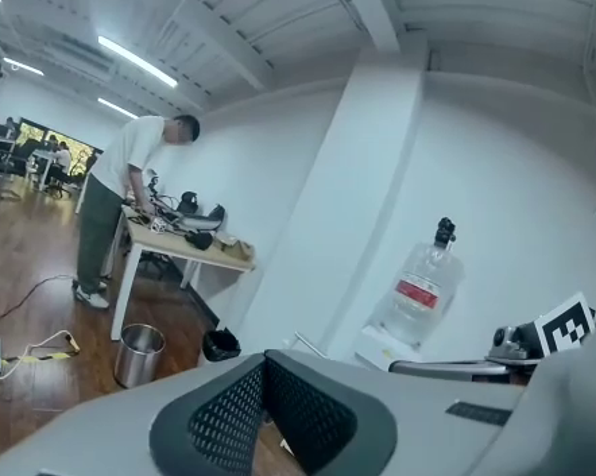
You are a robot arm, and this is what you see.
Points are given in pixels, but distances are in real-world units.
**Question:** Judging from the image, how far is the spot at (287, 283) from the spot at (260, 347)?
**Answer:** 45.4 centimeters.

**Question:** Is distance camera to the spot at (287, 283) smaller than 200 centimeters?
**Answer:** Yes.

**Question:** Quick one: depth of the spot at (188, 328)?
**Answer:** 152.5 centimeters.

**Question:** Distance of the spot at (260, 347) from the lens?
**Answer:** 118.2 centimeters.

